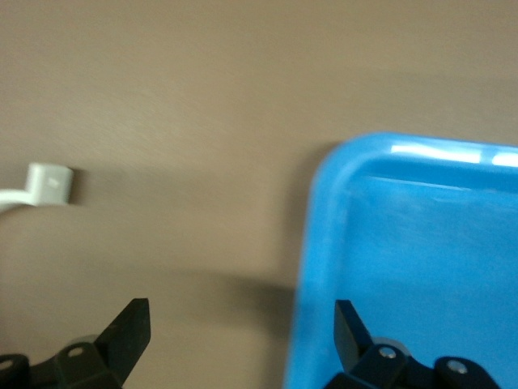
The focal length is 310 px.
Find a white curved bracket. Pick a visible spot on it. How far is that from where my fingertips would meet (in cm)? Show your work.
Where the fingertips would meet: at (241, 316), depth ≈ 16.4 cm
White curved bracket: at (49, 181), depth ≈ 19.3 cm
Forward = object depth − fingertip depth = 19.3 − 16.4 = 2.9 cm
Right of the fingertips ≈ -12.1 cm
Down from the fingertips ≈ -7.2 cm
Distance = √(forward² + right² + down²) = √(2.9² + (-12.1)² + (-7.2)²) = 14.4 cm
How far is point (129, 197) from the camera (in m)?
0.208
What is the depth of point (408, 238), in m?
0.193
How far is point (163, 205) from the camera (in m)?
0.207
